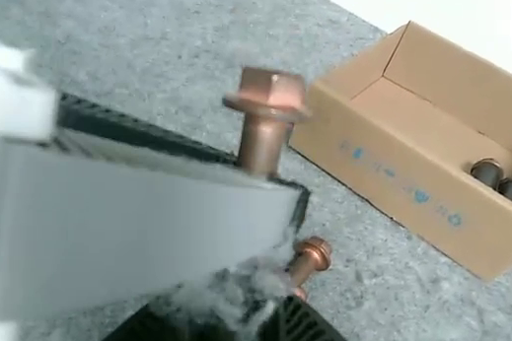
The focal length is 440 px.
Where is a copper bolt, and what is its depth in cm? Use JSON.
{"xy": [271, 96], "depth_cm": 8.9}
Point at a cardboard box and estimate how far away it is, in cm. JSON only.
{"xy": [413, 109], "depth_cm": 36.1}
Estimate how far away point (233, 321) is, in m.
0.107
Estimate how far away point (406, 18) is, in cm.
43.4
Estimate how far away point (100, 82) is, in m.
0.304
